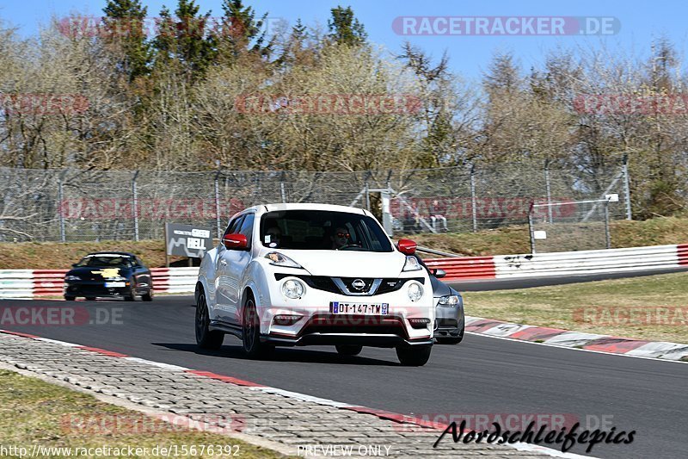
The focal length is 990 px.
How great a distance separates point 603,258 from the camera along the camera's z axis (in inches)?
1453

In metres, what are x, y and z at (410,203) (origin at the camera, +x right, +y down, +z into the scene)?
(2.53, -0.98, 37.69)

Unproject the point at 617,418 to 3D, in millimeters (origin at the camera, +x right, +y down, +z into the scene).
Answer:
(2014, 1391, 7297)

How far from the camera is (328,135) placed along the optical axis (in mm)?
46688

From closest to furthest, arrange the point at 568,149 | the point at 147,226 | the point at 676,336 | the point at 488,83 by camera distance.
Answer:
the point at 676,336 < the point at 147,226 < the point at 568,149 < the point at 488,83

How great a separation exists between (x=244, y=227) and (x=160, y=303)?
44.9ft

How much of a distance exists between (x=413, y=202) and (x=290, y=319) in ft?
92.2

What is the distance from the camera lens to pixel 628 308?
849 inches

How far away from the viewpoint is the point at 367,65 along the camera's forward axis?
1938 inches

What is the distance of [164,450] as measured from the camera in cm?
536

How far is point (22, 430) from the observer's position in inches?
234

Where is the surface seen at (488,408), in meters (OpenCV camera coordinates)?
(1.10, 1.37, 7.61)

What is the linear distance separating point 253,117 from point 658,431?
4212 centimetres

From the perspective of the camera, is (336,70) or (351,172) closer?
(351,172)

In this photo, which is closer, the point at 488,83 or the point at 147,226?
the point at 147,226

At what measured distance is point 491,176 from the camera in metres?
38.3

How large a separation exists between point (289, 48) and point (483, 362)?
2256 inches

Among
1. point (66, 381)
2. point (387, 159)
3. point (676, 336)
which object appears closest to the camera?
point (66, 381)

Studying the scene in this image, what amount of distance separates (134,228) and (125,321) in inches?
739

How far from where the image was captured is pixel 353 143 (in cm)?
4634

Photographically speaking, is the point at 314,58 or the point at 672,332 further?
the point at 314,58

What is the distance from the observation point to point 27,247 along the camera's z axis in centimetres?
3578

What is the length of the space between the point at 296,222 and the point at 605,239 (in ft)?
97.0
